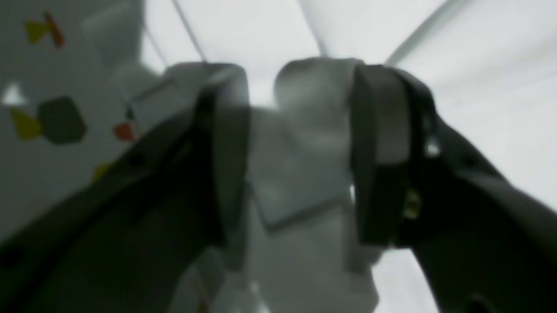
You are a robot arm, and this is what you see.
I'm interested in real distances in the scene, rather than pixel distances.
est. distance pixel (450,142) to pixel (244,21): 69 mm
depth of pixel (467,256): 74 mm
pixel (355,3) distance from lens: 121 mm
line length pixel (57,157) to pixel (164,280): 62 mm
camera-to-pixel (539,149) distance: 136 mm
